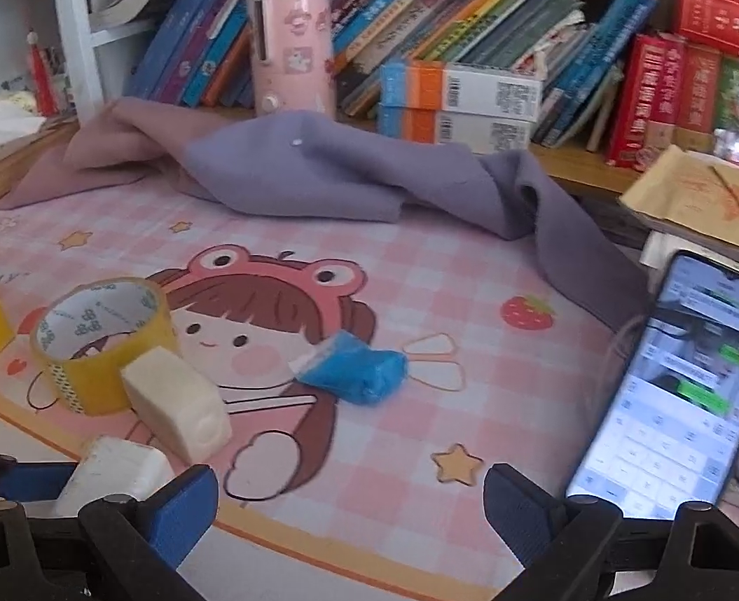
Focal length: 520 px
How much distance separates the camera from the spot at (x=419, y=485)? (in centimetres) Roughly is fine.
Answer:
24 cm
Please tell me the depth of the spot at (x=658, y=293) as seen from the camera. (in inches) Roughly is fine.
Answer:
10 in
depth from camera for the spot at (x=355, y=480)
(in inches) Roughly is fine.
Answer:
10 in
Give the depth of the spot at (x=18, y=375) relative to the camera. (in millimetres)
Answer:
297 mm
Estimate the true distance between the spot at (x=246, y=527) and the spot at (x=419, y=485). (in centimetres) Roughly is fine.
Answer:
8 cm
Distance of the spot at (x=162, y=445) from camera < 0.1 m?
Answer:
no
